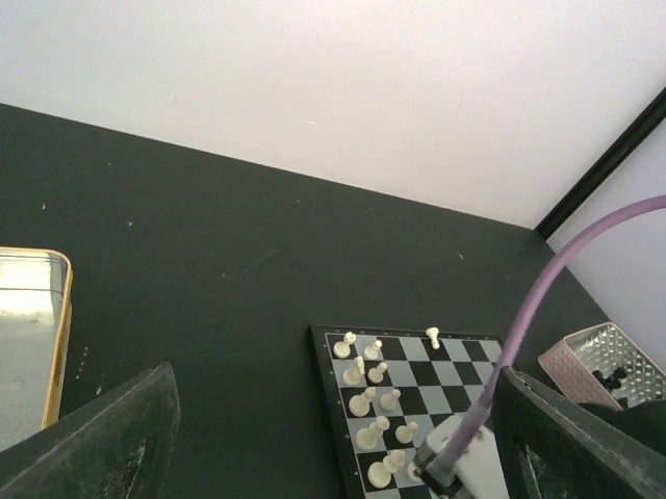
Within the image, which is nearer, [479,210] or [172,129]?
[172,129]

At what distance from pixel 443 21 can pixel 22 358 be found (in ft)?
2.127

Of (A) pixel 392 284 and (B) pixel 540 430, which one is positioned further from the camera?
(A) pixel 392 284

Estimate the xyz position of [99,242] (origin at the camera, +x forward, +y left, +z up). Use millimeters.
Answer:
(425, 247, 10)

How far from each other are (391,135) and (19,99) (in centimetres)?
55.8

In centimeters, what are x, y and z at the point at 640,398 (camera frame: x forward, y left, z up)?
(59.7, -45.3, -21.7)

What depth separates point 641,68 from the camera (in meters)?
0.720

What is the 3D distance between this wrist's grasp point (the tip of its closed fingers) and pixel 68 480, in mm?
54

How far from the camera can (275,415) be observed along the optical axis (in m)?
0.365

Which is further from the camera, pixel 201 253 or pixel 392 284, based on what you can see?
pixel 392 284

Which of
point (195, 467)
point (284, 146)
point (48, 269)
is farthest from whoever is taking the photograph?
point (284, 146)

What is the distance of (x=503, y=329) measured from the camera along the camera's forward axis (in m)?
0.598

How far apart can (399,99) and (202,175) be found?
0.338 metres

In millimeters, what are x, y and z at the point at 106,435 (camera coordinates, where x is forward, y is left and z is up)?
(68, 38, -31)

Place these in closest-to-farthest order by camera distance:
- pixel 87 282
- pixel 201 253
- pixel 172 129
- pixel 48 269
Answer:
1. pixel 48 269
2. pixel 87 282
3. pixel 201 253
4. pixel 172 129

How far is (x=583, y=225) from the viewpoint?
0.891 meters

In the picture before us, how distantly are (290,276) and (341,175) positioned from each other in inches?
12.23

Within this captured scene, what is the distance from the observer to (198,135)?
0.643m

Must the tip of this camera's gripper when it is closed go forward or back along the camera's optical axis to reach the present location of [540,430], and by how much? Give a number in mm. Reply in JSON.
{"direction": "back", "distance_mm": 22}

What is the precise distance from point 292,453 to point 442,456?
0.532 feet

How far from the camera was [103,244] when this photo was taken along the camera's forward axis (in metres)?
0.427

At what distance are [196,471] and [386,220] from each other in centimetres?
48.1

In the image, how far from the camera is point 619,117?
790 millimetres

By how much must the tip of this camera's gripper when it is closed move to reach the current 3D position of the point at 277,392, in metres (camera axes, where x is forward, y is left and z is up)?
(0.287, 0.055, -0.099)

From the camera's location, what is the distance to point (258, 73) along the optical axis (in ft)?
1.949

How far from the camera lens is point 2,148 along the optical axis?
0.469 m

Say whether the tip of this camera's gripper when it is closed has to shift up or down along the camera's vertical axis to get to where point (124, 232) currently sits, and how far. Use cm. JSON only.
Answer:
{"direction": "up", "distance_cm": 5.5}
